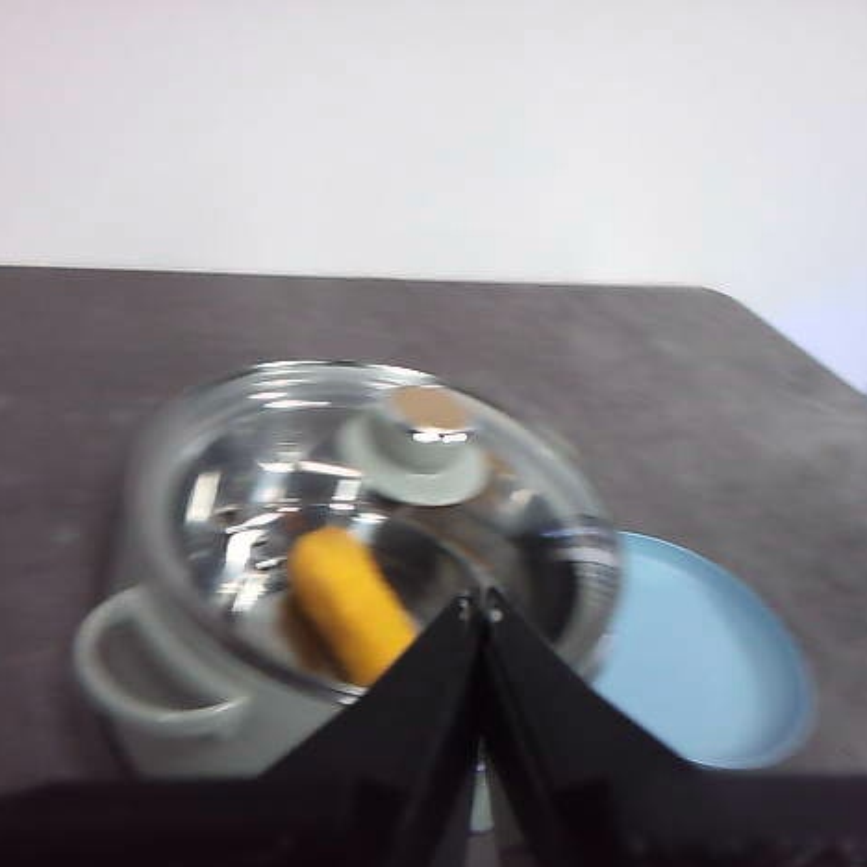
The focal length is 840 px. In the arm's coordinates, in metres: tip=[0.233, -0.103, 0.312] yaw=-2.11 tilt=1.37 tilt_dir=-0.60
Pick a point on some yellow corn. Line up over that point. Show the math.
Yellow corn: at (349, 601)
Going straight down, the gripper lands: below the image
Error right in the image ~ -0.006 m
Error up in the image ~ 0.233 m
Image right, in the arm's axes = (cos(yaw), sin(yaw)) = (cos(-2.11), sin(-2.11)) = (-0.513, -0.858)
Image up, in the arm's axes = (-sin(yaw), cos(yaw)) = (0.858, -0.513)
Move = error right * image right + error up * image up = -0.006 * (-0.513, -0.858) + 0.233 * (0.858, -0.513) = (0.203, -0.114) m
Goal = tip + move = (0.233, -0.103) + (0.203, -0.114) = (0.436, -0.217) m
Distance to move = sqrt(0.203**2 + (-0.114)**2) = 0.233 m
Lined up to begin with (within 0.02 m)? 0.233 >= 0.02, so no
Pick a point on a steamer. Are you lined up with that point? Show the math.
Steamer: at (243, 501)
Going straight down, the gripper lands: below the image
Error right in the image ~ -0.073 m
Error up in the image ~ 0.271 m
Image right, in the arm's axes = (cos(yaw), sin(yaw)) = (cos(-2.11), sin(-2.11)) = (-0.513, -0.858)
Image up, in the arm's axes = (-sin(yaw), cos(yaw)) = (0.858, -0.513)
Move = error right * image right + error up * image up = -0.073 * (-0.513, -0.858) + 0.271 * (0.858, -0.513) = (0.270, -0.076) m
Goal = tip + move = (0.233, -0.103) + (0.270, -0.076) = (0.503, -0.179) m
Distance to move = sqrt(0.270**2 + (-0.076)**2) = 0.280 m
Lined up (within 0.02 m)? 0.280 >= 0.02, so no
